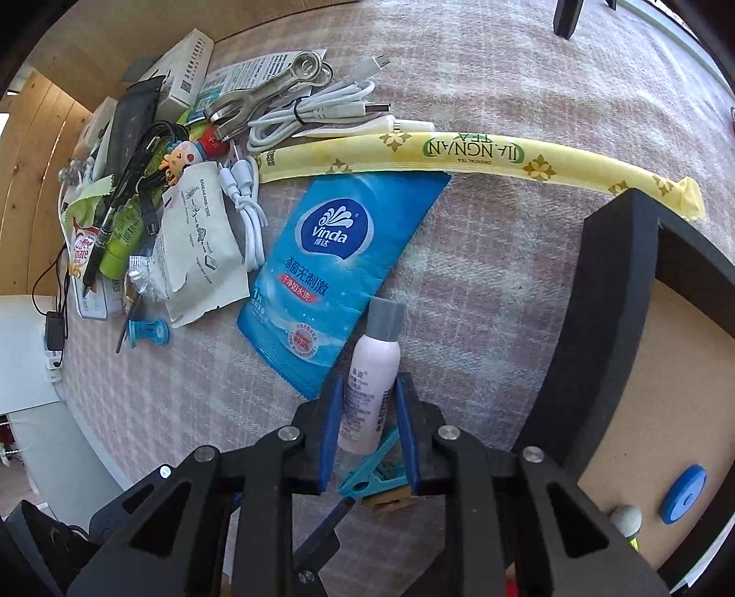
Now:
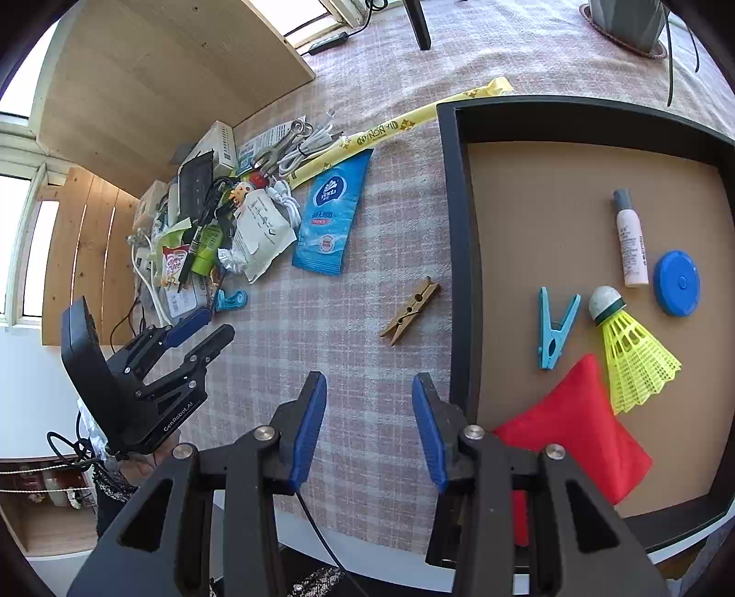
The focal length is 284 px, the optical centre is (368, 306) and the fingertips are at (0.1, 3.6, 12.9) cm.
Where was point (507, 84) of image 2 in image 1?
[700, 201]
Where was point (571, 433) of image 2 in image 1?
out of view
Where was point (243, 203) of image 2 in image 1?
[178, 182]
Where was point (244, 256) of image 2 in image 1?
[164, 284]
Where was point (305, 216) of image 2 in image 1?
[273, 253]
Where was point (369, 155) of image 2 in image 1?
[438, 187]
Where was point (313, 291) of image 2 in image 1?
[265, 388]
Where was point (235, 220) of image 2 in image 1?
[162, 210]
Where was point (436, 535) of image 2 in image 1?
out of view
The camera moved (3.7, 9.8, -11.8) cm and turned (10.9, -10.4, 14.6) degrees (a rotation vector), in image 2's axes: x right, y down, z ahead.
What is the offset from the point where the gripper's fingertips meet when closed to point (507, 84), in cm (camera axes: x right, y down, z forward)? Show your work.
Match in image 1: (700, 201)
Lens distortion: too large to triangulate
Depth by eye ≈ 15.2 cm
Right of the camera ≈ 11.0 cm
Down from the camera ≈ -17.6 cm
Offset = (right, down, depth) - fingertips = (11.0, -17.6, 15.2) - (0.1, 3.6, 12.9) = (10.9, -21.2, 2.3) cm
Between the fingers? no
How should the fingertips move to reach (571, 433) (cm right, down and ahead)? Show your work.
Match in image 1: out of view, so can't triangulate
Depth by eye ≈ 12.2 cm
Right of the camera ≈ 11.9 cm
Down from the camera ≈ 7.4 cm
Offset = (right, down, depth) - fingertips = (11.9, 7.4, 12.2) - (0.1, 3.6, 12.9) = (11.8, 3.8, -0.7) cm
Between the fingers? no
